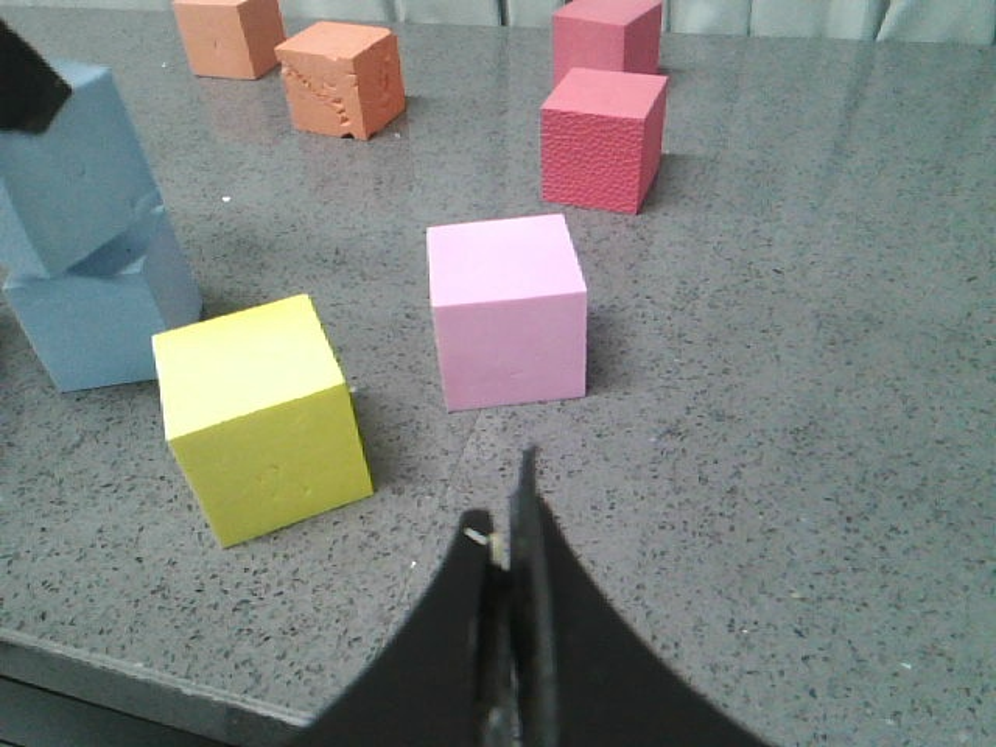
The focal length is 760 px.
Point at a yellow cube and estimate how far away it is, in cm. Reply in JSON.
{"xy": [257, 403], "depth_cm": 26.1}
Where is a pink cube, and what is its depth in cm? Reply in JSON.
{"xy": [506, 284], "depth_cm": 30.9}
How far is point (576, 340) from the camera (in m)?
0.32
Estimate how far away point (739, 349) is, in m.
0.36
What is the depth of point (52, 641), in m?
0.27
